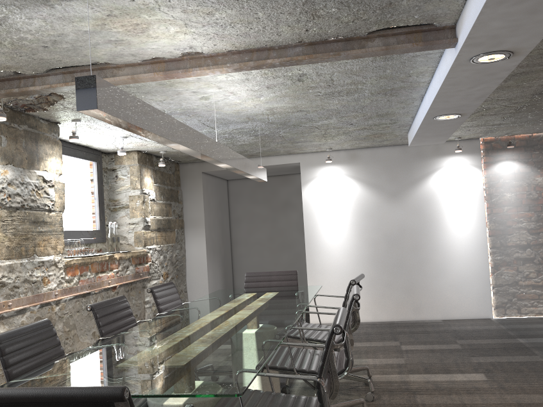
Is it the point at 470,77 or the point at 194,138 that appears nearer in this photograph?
the point at 194,138

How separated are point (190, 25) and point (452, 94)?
192cm

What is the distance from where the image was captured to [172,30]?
2.63 meters

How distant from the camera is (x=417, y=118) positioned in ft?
16.6

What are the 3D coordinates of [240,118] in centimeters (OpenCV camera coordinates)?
(-26, -71, 475)

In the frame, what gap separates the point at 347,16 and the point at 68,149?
3.58m

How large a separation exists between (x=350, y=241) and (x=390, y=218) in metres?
0.56

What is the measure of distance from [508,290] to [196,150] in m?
4.28

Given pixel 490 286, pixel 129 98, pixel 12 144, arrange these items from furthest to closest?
pixel 490 286 > pixel 12 144 > pixel 129 98

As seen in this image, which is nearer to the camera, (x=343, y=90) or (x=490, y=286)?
(x=343, y=90)

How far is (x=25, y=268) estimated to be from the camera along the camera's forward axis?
3924 mm

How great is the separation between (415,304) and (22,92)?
521 centimetres

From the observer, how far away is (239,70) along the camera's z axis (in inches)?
119

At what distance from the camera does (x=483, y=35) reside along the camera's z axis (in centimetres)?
256

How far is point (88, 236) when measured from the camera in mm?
5600

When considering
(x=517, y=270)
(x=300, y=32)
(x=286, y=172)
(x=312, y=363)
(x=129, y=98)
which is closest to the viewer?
(x=129, y=98)

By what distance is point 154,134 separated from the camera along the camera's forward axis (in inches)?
93.1

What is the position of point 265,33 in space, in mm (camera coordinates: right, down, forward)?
(-31, -819, 2754)

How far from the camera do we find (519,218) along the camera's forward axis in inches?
209

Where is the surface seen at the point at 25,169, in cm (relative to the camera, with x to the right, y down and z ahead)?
(-175, -24, 404)

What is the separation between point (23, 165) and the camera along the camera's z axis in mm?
4003

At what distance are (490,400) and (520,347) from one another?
1.70m

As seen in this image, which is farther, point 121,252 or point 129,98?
point 121,252
